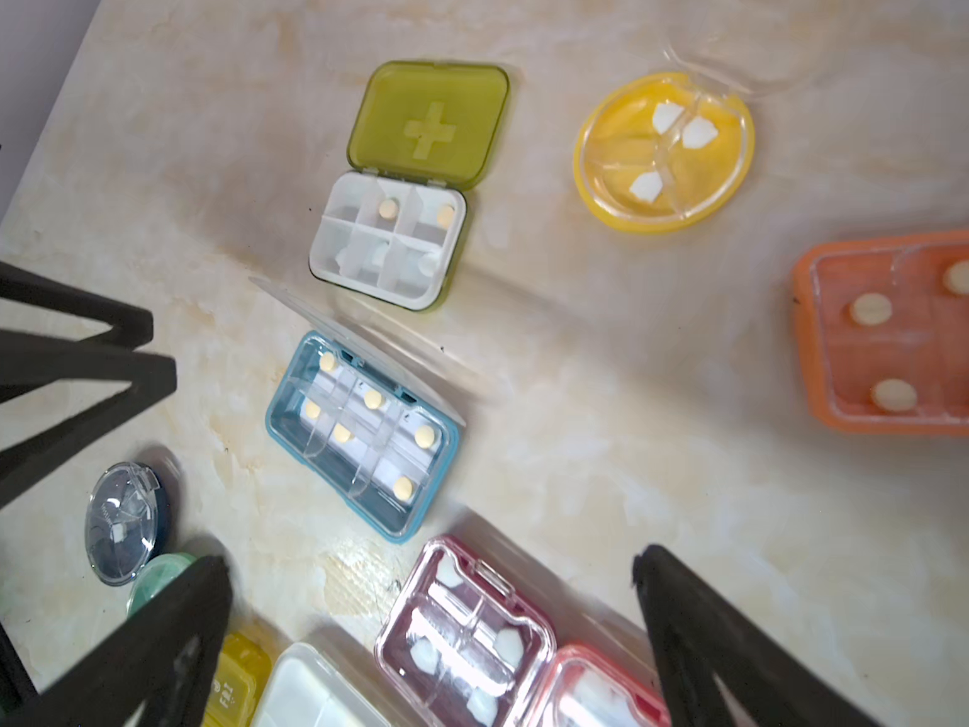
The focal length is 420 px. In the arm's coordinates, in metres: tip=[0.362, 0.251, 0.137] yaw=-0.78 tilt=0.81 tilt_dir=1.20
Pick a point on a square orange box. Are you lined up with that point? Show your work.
Square orange box: at (922, 330)
Going straight down, the gripper lands at: (535, 517)
Gap right in the image: about 0.149 m
Gap up in the image: about 0.070 m
Image right, in the arm's axes = (cos(yaw), sin(yaw)) = (cos(-0.78), sin(-0.78)) = (0.711, -0.703)
Image up, in the arm's axes = (-sin(yaw), cos(yaw)) = (0.703, 0.711)
Move = gap right * image right + gap up * image up = 0.149 * (0.711, -0.703) + 0.070 * (0.703, 0.711) = (0.155, -0.055) m
Target = tip + move = (0.362, 0.251) + (0.155, -0.055) = (0.517, 0.196) m
Length of the move = sqrt(0.155^2 + (-0.055)^2) = 0.164 m
Lined up (within 0.02 m)? 0.164 >= 0.02, so no
